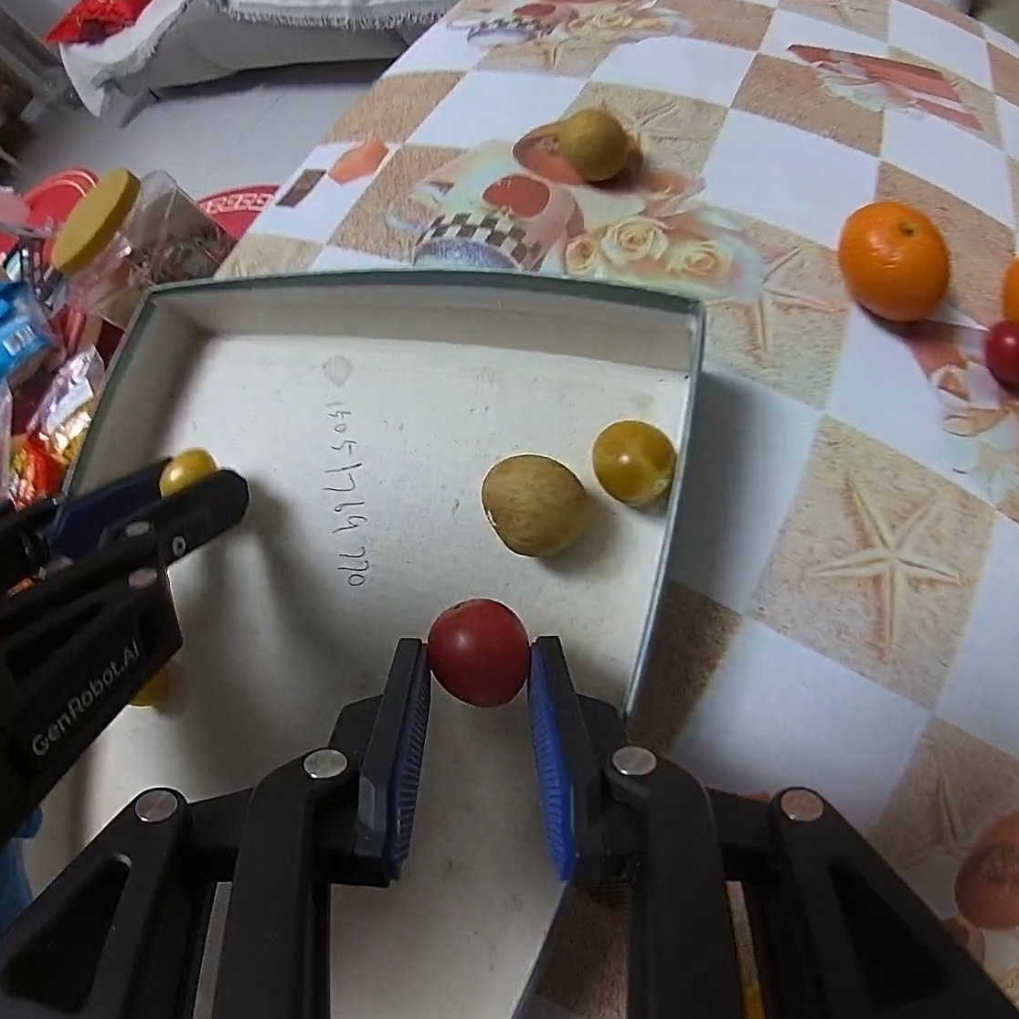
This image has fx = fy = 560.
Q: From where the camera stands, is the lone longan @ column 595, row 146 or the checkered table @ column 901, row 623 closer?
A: the checkered table
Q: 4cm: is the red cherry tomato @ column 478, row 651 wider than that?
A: no
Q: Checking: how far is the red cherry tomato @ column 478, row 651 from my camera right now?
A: approximately 11.4cm
